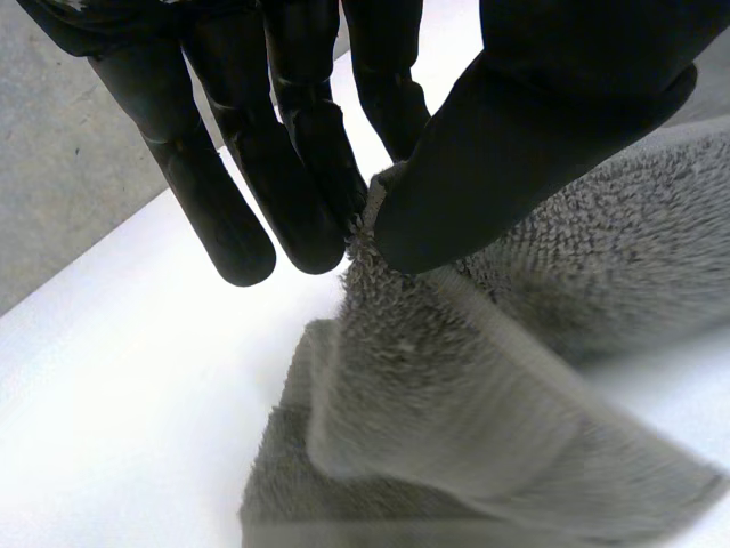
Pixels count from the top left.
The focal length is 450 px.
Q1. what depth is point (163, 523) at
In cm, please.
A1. 33.8 centimeters.

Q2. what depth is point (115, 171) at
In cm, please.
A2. 57.4 centimeters.

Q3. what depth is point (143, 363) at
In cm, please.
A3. 44.6 centimeters.

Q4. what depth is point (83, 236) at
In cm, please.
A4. 58.2 centimeters.

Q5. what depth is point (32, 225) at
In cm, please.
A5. 54.5 centimeters.

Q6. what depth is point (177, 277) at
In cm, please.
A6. 50.8 centimeters.

